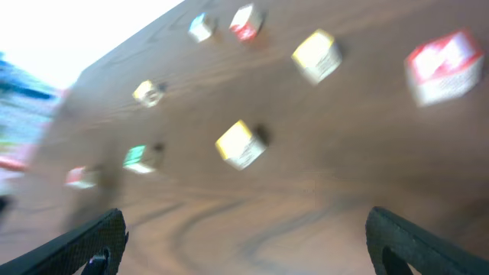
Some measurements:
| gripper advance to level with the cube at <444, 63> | 4.1 inches |
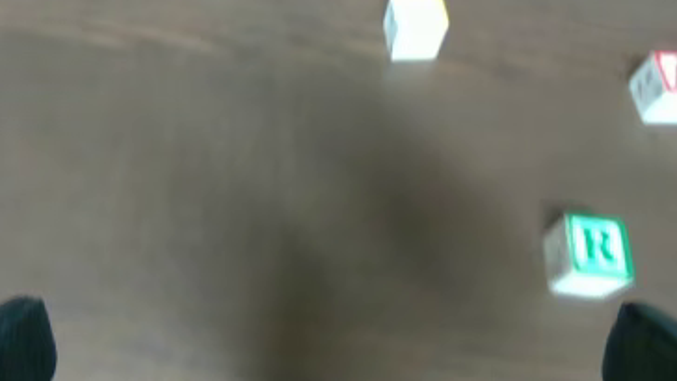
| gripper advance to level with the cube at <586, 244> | 6.3 inches |
